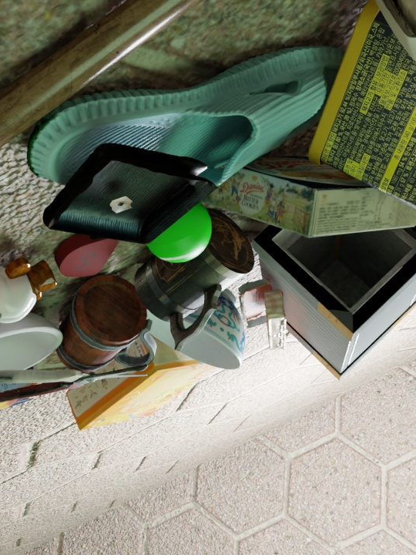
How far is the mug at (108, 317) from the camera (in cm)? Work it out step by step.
Edge pixels: (98, 274), (98, 368)
True span ≈ 10.6 cm
Span in pixels = 368 - 274 = 94 px
Focal length ≈ 710 px
Depth = focal length × true span / span in pixels = 710 × 10.6 / 94 = 80.1 cm
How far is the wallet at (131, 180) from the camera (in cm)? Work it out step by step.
Edge pixels: (43, 221), (215, 185)
True span ≈ 13.0 cm
Span in pixels = √((215 - 43)² + (221 - 185)²) = 176 px
Depth = focal length × true span / span in pixels = 710 × 13.0 / 176 = 52.4 cm
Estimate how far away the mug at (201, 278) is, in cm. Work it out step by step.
Edge pixels: (150, 312), (245, 233)
True span ≈ 13.0 cm
Span in pixels = √((245 - 150)² + (312 - 233)²) = 124 px
Depth = focal length × true span / span in pixels = 710 × 13.0 / 124 = 74.4 cm
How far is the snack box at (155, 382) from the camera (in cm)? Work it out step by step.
Edge pixels: (77, 426), (192, 359)
True span ≈ 19.1 cm
Span in pixels = √((192 - 77)² + (426 - 359)²) = 133 px
Depth = focal length × true span / span in pixels = 710 × 19.1 / 133 = 102.0 cm
